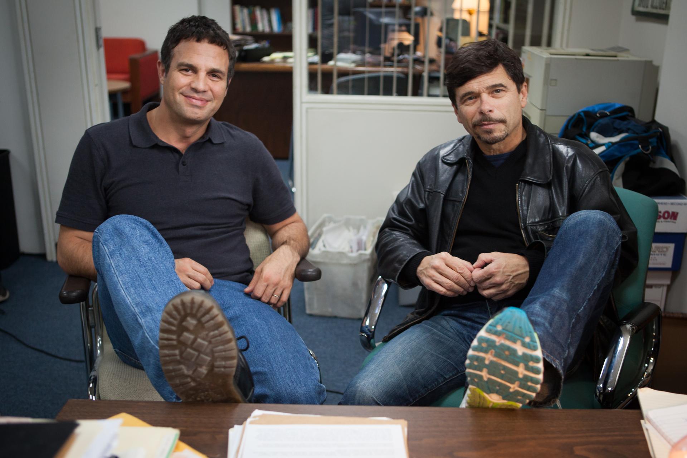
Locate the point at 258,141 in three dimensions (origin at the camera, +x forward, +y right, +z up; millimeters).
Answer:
(1927, -266, 274)

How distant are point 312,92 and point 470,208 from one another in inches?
70.5

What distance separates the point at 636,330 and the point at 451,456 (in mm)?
671

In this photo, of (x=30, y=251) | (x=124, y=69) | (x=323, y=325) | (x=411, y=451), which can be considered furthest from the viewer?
(x=124, y=69)

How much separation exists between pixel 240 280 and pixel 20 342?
1.36 meters

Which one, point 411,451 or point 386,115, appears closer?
point 411,451

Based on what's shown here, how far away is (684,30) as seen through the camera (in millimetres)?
2299

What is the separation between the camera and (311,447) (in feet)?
3.29

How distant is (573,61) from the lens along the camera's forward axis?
261cm

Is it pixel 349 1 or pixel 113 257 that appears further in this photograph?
pixel 349 1

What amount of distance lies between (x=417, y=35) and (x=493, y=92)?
5.81ft

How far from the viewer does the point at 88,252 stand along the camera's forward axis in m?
1.67

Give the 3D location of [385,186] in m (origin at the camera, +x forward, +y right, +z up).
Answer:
(3.34, 0.23, 0.23)

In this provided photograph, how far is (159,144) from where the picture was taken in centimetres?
177

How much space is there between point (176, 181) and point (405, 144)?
1.73 m

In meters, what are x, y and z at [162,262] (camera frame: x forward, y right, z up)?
(1.35, -0.40, -0.07)

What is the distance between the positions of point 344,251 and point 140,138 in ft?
3.96

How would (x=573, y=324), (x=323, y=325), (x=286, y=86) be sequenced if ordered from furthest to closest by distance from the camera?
(x=286, y=86) → (x=323, y=325) → (x=573, y=324)

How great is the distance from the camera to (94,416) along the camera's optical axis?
44.0 inches

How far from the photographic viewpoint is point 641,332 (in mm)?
1676

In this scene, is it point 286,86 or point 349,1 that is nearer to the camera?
point 349,1

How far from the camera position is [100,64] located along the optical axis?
3.20 metres

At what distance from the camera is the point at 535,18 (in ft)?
10.6
